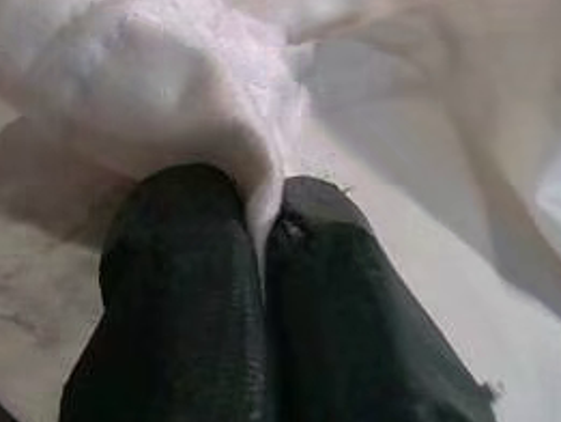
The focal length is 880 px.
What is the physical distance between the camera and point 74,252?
4.01 inches

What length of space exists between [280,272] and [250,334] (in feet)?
0.04

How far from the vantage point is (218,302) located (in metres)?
0.07

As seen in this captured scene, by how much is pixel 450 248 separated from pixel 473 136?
1.6 cm

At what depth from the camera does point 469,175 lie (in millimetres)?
131

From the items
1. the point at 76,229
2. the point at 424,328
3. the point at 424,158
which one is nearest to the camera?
the point at 424,328

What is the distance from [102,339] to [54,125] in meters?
0.03

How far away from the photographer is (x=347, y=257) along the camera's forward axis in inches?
2.99

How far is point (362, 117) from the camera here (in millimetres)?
136

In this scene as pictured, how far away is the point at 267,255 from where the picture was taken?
0.264ft

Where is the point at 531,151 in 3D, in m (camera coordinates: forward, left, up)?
(0.128, -0.034, 0.008)

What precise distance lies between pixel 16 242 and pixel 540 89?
0.07 meters

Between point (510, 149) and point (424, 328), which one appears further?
point (510, 149)

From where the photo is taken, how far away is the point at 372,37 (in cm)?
13.9

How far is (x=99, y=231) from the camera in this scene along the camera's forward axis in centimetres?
10.0

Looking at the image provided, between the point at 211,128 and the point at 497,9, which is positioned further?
the point at 497,9

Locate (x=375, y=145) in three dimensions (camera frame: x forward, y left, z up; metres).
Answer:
(0.134, -0.013, 0.010)

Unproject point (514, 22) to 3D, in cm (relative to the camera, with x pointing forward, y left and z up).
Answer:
(13.1, -3.3, 2.7)

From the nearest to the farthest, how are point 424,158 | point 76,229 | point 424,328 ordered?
point 424,328 → point 76,229 → point 424,158

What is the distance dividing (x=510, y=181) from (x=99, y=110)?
0.06 meters

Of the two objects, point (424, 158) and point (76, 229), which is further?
point (424, 158)

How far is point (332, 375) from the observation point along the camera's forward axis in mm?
67

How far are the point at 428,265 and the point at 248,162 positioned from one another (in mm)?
49
